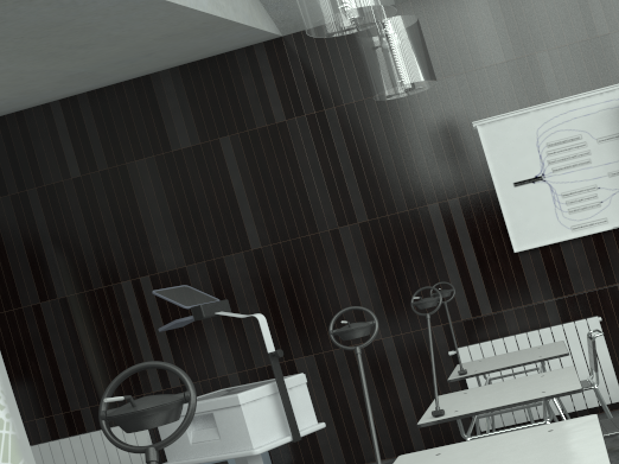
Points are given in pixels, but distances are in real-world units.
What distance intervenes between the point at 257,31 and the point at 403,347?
2.50 meters

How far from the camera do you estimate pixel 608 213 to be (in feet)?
24.3

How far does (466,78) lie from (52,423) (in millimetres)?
4152

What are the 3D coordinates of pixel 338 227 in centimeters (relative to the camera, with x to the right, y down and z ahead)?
(22, -3, 786)

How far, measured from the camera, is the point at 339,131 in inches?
310

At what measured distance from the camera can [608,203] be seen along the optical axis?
7410 millimetres

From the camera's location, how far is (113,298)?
27.0 feet

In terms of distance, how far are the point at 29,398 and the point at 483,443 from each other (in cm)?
568

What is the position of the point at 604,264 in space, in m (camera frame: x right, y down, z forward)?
(2.12, 0.23, 7.44)

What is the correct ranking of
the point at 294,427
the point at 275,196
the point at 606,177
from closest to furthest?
the point at 294,427 → the point at 606,177 → the point at 275,196

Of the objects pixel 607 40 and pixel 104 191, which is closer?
pixel 607 40

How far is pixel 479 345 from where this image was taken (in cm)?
756

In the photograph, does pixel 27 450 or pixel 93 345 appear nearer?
pixel 27 450

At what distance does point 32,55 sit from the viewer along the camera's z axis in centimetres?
579

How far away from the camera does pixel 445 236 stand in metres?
7.69

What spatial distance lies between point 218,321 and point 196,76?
6.14 feet

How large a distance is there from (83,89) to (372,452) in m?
3.50

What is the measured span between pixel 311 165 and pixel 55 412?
9.18 ft

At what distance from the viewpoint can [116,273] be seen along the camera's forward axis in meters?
8.22

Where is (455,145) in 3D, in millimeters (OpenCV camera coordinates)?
(1077, -634, 7696)

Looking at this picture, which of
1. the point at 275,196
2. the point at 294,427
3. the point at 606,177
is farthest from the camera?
the point at 275,196

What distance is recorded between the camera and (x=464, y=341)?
7.64 meters
